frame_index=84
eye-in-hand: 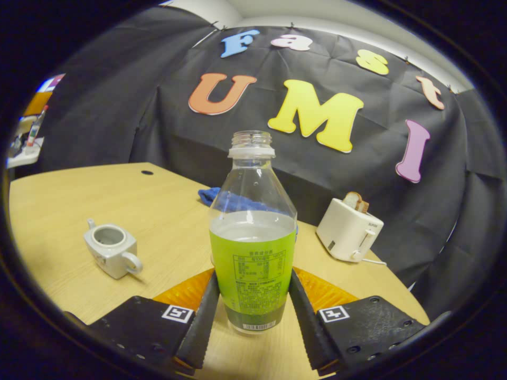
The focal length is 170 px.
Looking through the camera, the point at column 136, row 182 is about 0.530 m away.
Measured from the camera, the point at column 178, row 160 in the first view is 0.798 m away.
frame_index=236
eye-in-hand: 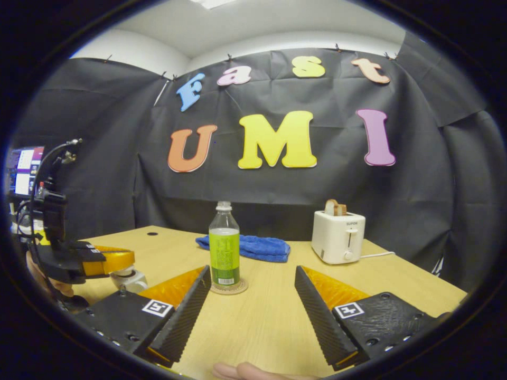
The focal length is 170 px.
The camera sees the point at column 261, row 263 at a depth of 0.444 m.
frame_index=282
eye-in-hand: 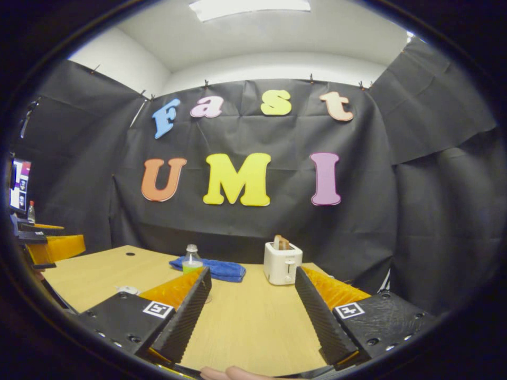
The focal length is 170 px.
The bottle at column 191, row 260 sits 0.403 m from the camera.
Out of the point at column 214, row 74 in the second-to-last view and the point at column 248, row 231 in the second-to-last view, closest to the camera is the point at column 248, row 231 in the second-to-last view.
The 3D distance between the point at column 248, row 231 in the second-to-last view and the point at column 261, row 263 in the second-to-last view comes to 0.295 m.
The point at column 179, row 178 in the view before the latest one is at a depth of 0.902 m.
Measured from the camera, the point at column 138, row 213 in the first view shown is 0.343 m away.
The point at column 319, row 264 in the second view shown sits 0.414 m from the camera.
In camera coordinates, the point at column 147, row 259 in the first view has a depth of 0.218 m.
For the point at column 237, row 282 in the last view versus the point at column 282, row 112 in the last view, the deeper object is the point at column 282, row 112 in the last view.
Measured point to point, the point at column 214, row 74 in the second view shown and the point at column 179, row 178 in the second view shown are 0.930 m apart.
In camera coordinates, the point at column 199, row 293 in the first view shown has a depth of 0.089 m.
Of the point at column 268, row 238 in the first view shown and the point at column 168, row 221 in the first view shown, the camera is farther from the point at column 168, row 221 in the first view shown.
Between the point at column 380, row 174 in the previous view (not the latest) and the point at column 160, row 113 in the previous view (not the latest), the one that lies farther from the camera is the point at column 160, row 113 in the previous view (not the latest).
